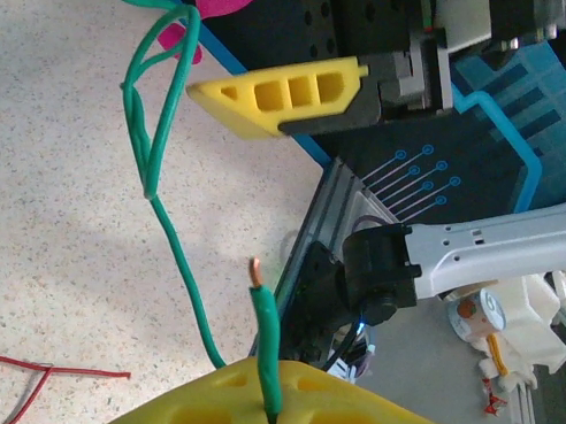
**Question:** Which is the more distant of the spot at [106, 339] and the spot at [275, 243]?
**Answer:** the spot at [275, 243]

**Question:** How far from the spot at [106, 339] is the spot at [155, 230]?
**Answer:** ~12 cm

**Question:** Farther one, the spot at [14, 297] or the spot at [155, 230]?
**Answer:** the spot at [155, 230]

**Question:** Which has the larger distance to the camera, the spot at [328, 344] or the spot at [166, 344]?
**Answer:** the spot at [328, 344]

